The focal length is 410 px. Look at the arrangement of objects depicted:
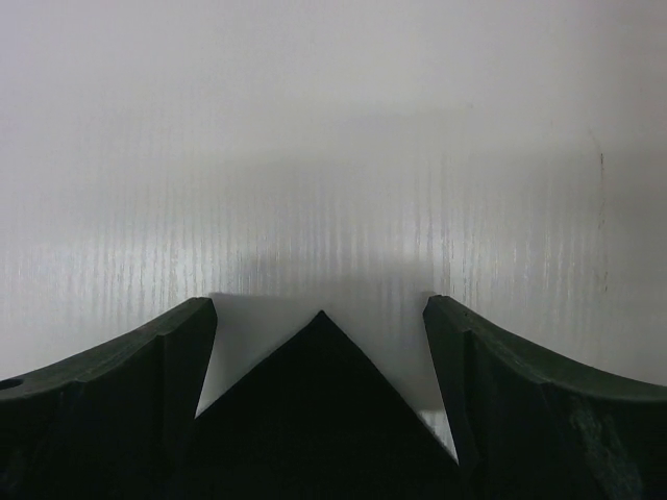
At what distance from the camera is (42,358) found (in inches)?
6.09

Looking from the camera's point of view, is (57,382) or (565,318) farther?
(565,318)

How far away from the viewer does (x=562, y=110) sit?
0.495 feet

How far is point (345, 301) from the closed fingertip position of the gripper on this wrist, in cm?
1.0

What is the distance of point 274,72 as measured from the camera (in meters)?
0.153

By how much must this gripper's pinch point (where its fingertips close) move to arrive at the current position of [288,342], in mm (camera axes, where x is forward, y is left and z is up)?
(2, 12, -13)

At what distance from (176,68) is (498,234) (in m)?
0.136

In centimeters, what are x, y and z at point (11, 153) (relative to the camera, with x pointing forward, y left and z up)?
(15.4, 12.4, 3.8)

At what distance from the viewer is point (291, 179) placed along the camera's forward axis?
0.501ft

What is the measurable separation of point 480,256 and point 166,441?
118 millimetres

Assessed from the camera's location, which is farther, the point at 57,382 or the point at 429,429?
the point at 429,429

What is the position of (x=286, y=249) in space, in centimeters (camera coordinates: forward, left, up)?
(15.3, 1.9, 0.1)

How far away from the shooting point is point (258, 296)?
0.153 meters

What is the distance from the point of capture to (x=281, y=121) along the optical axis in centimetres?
15.3

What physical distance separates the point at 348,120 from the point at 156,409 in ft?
0.372

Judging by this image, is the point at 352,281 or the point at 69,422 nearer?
the point at 69,422

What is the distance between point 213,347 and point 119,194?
0.223ft

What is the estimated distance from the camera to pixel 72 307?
15.4cm

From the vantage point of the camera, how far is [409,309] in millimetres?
152

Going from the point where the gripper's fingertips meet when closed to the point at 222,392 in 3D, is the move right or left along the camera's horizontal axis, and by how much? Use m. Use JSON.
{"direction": "left", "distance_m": 0.037}

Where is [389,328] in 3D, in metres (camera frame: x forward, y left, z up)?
(0.152, -0.020, -0.028)

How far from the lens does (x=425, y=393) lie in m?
0.152

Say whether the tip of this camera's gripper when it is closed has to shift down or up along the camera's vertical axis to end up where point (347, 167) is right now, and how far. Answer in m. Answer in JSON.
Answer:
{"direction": "up", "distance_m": 0.051}

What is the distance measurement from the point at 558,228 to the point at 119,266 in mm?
165

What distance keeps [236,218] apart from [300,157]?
33 millimetres
